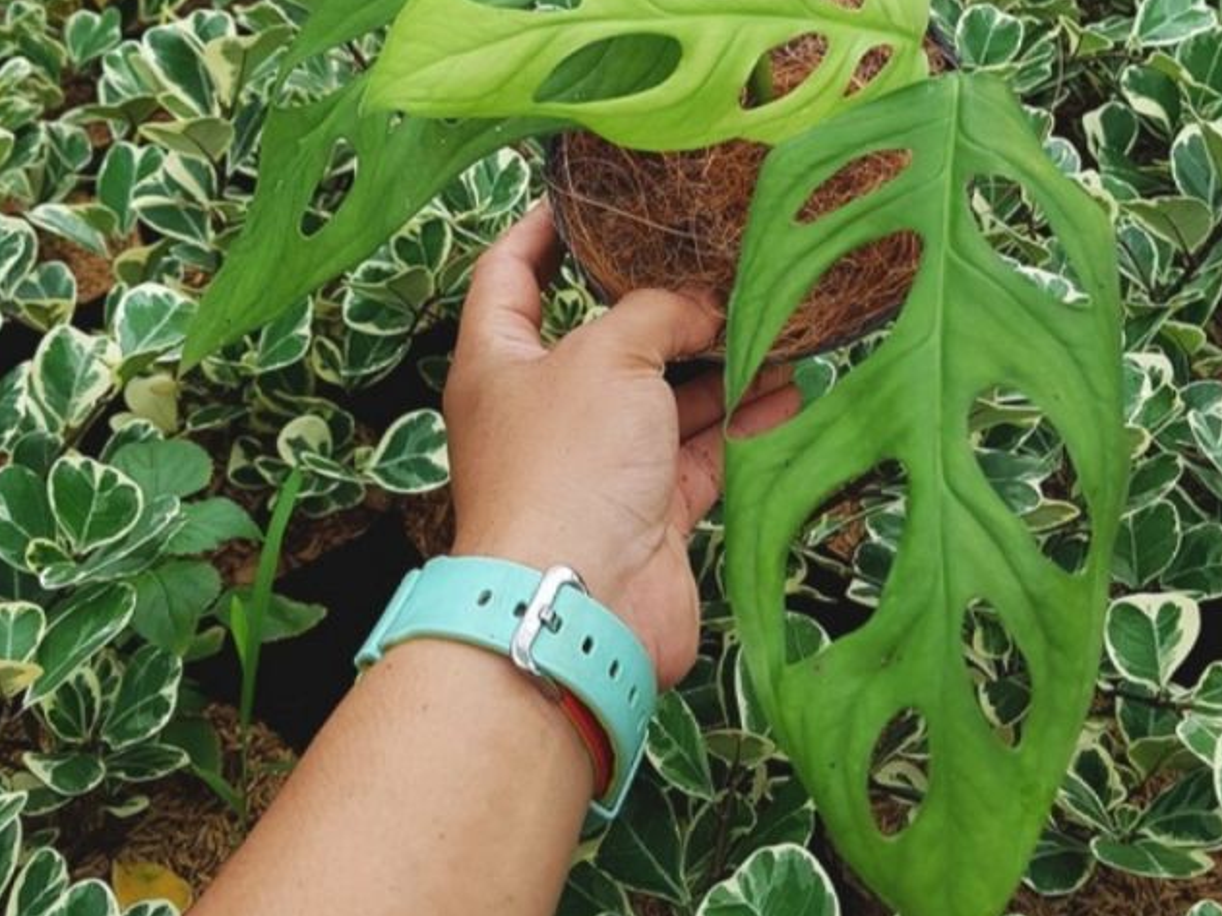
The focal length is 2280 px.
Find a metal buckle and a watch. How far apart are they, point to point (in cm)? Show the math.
Metal buckle: at (541, 620), depth ≈ 53.9 cm
Watch: at (537, 651), depth ≈ 53.5 cm
Gap across the image ≈ 0.7 cm
Depth gap = 53.9 - 53.5 = 0.4 cm
Straight-line distance = √(gap across the image² + depth gap²) = √(0.7² + 0.4²) = 0.8 cm
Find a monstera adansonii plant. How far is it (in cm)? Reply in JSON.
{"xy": [961, 334], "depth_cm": 51.4}
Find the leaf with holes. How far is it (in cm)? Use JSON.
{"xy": [944, 492], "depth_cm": 50.5}
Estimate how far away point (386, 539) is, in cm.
80.3
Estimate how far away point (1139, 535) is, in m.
0.693
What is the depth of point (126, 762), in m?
0.666
